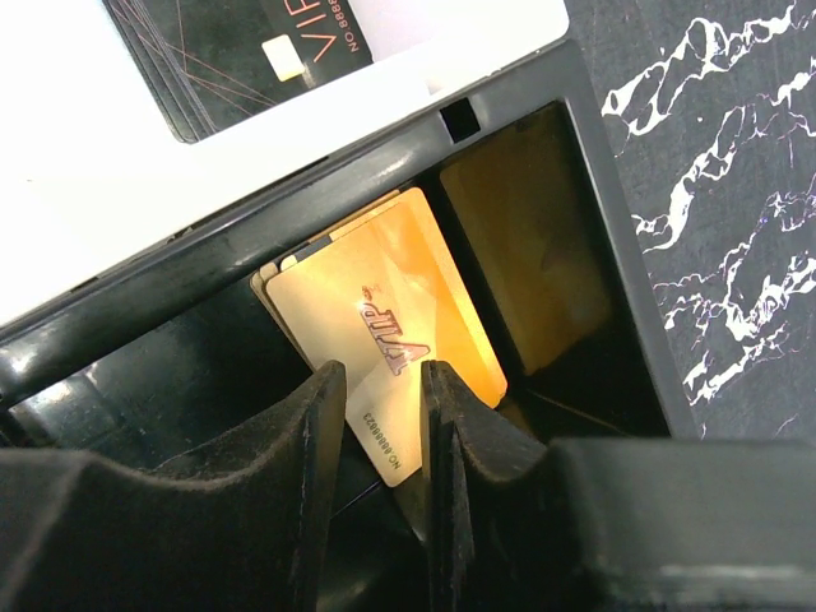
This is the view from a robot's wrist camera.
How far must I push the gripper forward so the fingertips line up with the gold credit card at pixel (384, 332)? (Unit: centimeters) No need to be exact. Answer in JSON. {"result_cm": 2}
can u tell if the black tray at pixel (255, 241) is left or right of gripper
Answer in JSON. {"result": "left"}
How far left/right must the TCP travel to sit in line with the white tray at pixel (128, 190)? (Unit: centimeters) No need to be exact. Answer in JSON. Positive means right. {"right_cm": -3}
